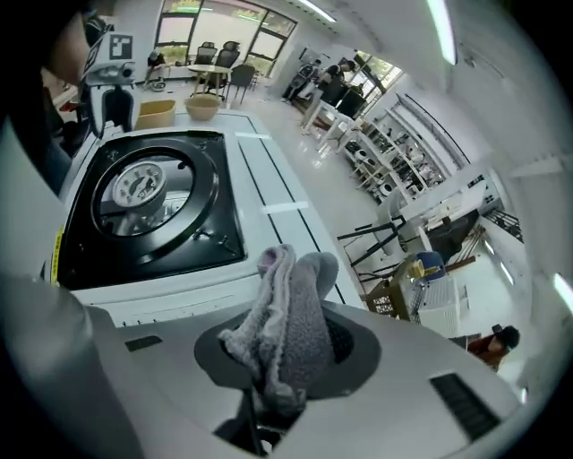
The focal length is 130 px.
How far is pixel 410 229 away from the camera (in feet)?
9.970

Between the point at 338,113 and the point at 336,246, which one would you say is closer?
the point at 336,246

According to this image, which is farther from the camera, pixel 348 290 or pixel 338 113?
pixel 338 113

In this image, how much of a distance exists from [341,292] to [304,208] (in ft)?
0.654

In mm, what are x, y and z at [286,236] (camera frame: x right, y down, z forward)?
(-3, 10, 256)

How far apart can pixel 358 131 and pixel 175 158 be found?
130.55 inches

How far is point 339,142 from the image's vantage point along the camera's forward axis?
312.1 cm

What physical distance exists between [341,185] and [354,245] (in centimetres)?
113.8

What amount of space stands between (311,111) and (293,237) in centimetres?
334.0

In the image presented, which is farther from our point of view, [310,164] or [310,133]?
[310,133]

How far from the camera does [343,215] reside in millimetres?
1824

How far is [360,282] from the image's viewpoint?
1421 millimetres

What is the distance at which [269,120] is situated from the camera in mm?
2296

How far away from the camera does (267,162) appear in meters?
0.323

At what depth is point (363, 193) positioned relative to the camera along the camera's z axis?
248.2 cm

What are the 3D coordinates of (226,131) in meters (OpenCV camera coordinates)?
(-0.180, -0.286, 0.318)

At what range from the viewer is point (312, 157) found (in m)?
2.260
